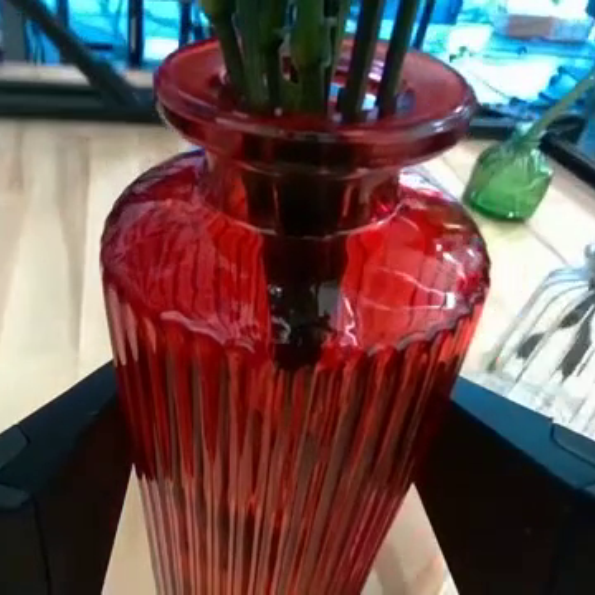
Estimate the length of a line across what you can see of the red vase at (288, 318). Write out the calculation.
Physical size ~ 4.8 cm
Edges: (109, 318), (476, 318)
Size in pixels = 476 - 109 = 367 px
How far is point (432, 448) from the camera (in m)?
0.088
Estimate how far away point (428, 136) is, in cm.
5.8
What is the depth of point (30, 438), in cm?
7.0
